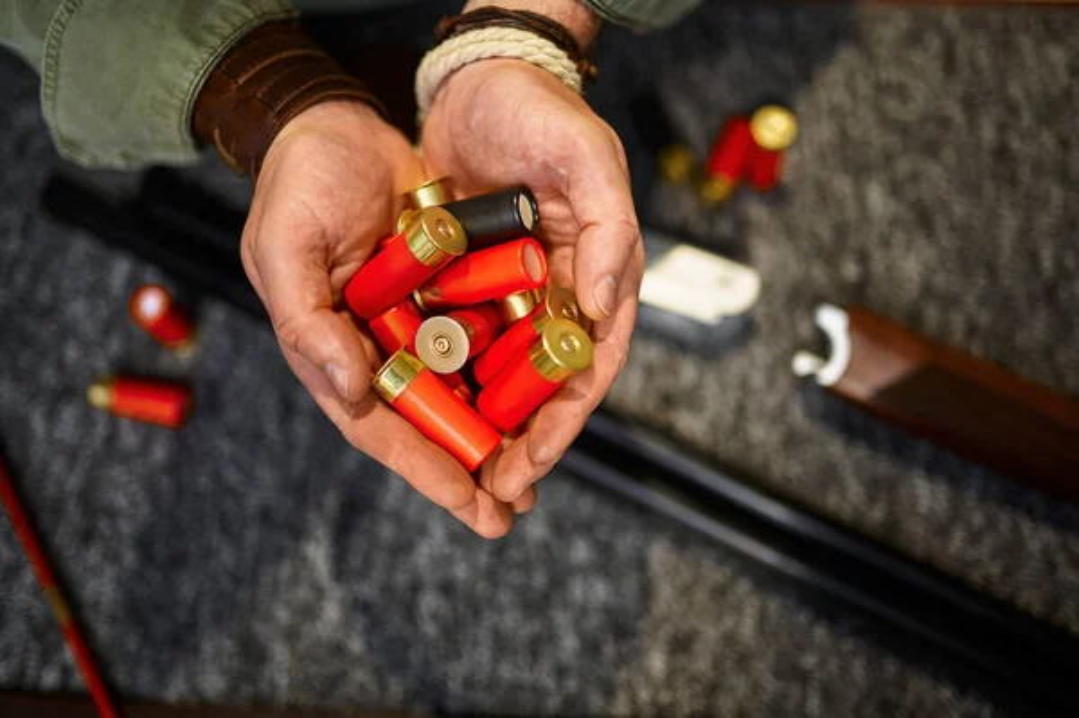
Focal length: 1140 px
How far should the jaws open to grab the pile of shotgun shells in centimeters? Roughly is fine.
11 centimeters
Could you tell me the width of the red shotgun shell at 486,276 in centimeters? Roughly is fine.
2 centimeters
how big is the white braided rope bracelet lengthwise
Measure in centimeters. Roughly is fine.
6 centimeters
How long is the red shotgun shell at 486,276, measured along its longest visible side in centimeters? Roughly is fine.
6 centimeters
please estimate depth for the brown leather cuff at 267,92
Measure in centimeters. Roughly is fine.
47 centimeters
